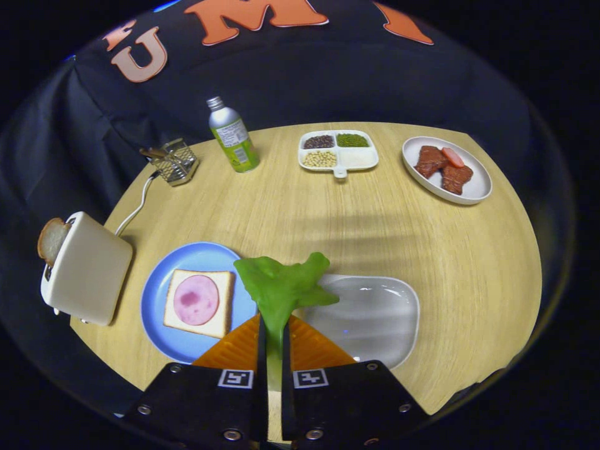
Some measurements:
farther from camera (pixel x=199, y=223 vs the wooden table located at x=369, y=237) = pixel x=199, y=223
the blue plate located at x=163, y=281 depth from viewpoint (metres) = 0.28
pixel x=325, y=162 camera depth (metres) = 0.39
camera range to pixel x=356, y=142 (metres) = 0.40
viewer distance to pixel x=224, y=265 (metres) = 0.28
